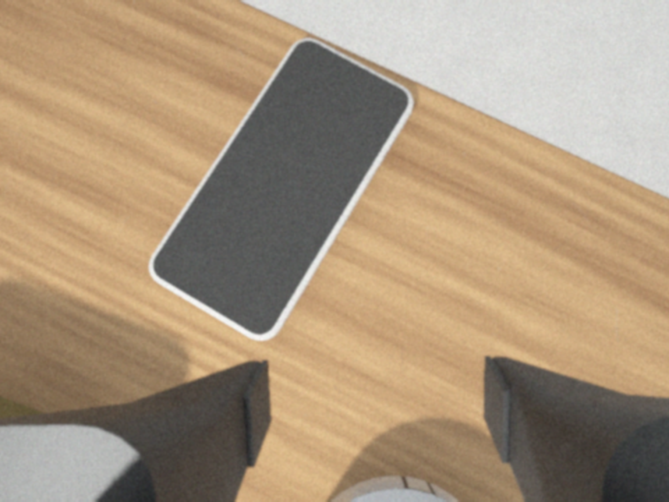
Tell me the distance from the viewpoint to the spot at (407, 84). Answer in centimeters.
28.9 centimeters
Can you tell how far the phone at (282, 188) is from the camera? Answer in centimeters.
27.3 centimeters
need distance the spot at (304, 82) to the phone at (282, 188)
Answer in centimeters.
5.5 centimeters
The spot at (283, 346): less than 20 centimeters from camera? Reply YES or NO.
NO
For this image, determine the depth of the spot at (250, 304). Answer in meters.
0.263 meters
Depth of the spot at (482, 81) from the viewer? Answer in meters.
1.009 meters
